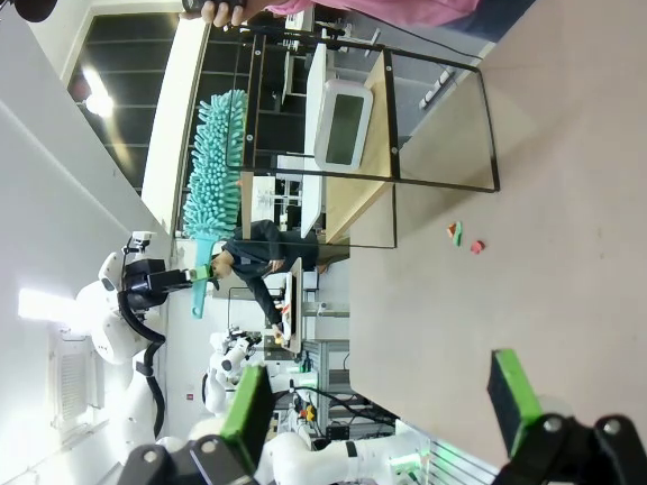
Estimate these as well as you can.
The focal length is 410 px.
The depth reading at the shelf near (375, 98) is 0.6 m.
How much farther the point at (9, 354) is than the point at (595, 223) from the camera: 1.5 m.
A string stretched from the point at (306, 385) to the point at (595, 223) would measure 2.2 m.
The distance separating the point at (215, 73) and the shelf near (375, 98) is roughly 6.1 m.
